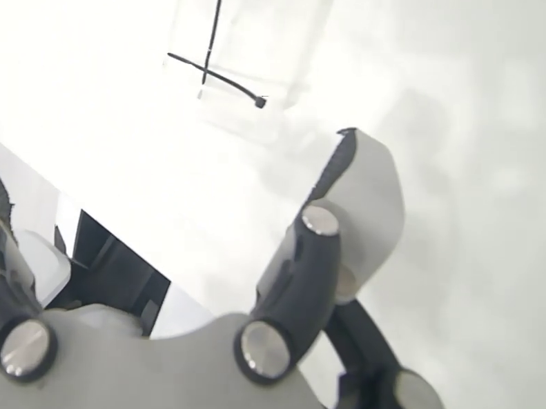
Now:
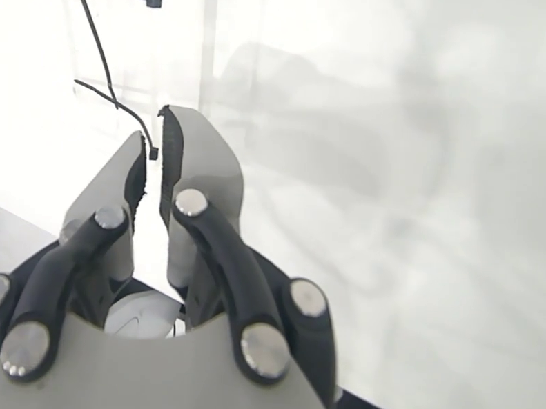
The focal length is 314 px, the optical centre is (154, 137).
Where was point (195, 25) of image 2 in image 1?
[305, 23]
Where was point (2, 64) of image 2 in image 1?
[95, 26]
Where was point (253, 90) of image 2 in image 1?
[342, 89]
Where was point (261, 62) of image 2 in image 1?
[358, 66]
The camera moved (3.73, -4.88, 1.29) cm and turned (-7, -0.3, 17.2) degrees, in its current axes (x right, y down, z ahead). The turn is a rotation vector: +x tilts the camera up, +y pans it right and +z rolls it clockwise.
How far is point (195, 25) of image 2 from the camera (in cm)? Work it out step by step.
In image 1: (305, 23)
Lens distortion: small
Without the rotation = (305, 23) rotated by (7, 0.3, -17.2) degrees = (268, -66)
Disparity in y = -66 - 25 = -91 px
Pixels from centre = -66 - 137 = -203 px
Depth = (focal length · move down - pixels from centre · move ahead) / disparity = (314 · (-4.88) - (-203) · 1.29) / (-91) = (-1532.32 - (-261.87)) / (-91) = -1270.45 / (-91) = 14.0 cm
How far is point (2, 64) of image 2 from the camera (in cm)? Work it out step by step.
In image 1: (95, 26)
Lens distortion: small
Without the rotation = (95, 26) rotated by (7, 0.3, -17.2) degrees = (56, 5)
Disparity in y = 5 - 64 = -59 px
Pixels from centre = 5 - 137 = -132 px
Depth = (focal length · move down - pixels from centre · move ahead) / disparity = (314 · (-4.88) - (-132) · 1.29) / (-59) = (-1532.32 - (-170.28)) / (-59) = -1362.04 / (-59) = 23.1 cm
